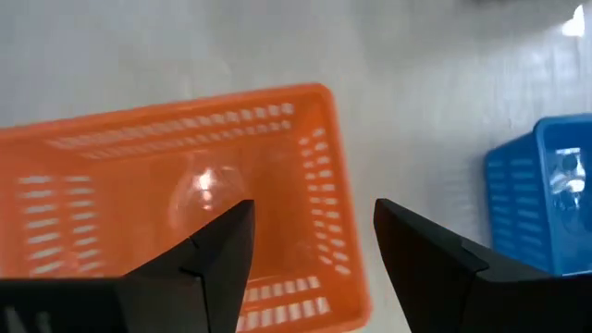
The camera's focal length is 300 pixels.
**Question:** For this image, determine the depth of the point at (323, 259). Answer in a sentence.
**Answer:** From the lens, the point at (323, 259) is about 17.6 cm away.

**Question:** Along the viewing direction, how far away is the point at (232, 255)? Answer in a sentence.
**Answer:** Measured from the camera, the point at (232, 255) is 7.7 cm away.

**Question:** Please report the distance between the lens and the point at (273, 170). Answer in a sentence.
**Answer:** The camera sees the point at (273, 170) at a depth of 18.0 cm.

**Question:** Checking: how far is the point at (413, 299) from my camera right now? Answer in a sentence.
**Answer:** From where the picture was taken, the point at (413, 299) is about 8.0 cm away.

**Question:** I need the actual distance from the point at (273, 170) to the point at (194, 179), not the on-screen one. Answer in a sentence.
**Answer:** Measured in 3D, the distance from the point at (273, 170) to the point at (194, 179) is 4.6 cm.

